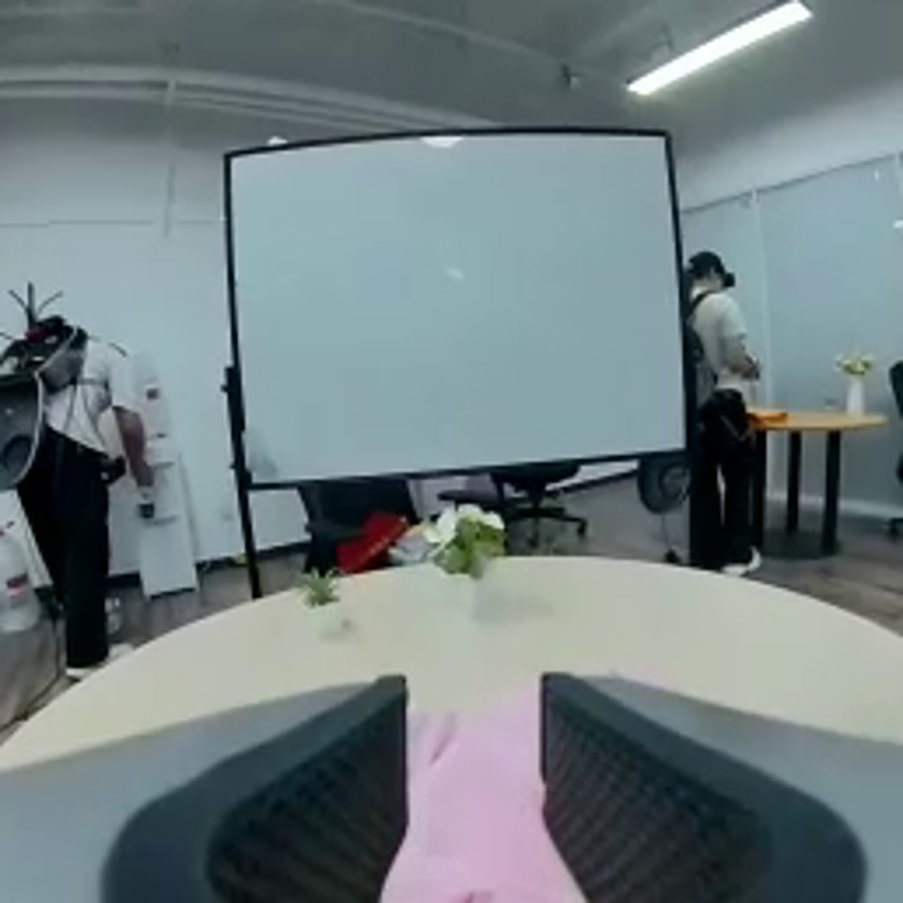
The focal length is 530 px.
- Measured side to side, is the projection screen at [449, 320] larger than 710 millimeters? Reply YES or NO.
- YES
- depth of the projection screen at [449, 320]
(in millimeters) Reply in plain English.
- The projection screen at [449, 320] sits 1313 millimeters from the camera.
